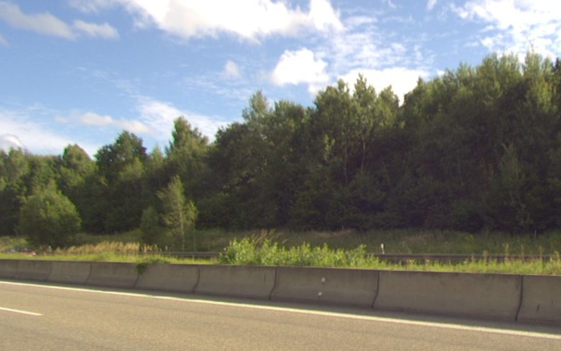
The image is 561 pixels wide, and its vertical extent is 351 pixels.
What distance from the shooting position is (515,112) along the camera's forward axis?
5184 centimetres

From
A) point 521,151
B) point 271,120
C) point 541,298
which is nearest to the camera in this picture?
point 541,298

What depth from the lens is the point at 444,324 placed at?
35.4ft

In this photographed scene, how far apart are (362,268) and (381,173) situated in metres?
54.4

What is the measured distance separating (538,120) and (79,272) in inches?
1463

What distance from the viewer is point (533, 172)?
47.4 metres

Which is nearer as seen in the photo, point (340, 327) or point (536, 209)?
point (340, 327)

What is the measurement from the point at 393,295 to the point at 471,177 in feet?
151

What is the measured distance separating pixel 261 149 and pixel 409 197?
27.4 meters

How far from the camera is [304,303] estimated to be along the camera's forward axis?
14.7 metres

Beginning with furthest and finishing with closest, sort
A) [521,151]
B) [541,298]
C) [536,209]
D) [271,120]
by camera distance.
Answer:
[271,120], [521,151], [536,209], [541,298]

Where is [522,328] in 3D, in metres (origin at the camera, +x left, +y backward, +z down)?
(-4.07, -9.97, 2.49)

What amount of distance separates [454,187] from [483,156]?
579 cm

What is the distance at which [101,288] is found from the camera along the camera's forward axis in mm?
22811

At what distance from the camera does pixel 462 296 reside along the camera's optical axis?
37.8 feet

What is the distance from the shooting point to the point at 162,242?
69744 mm

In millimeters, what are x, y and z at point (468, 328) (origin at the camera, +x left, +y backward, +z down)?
(-3176, -10216, 2521)

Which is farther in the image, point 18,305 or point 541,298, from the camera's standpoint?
point 18,305

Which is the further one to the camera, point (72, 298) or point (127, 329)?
point (72, 298)

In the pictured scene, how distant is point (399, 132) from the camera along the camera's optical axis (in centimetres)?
6888

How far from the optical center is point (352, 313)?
1281 cm

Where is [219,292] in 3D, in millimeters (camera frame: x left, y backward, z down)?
(1627, -17522, 3117)

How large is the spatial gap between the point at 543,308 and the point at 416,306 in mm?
2781
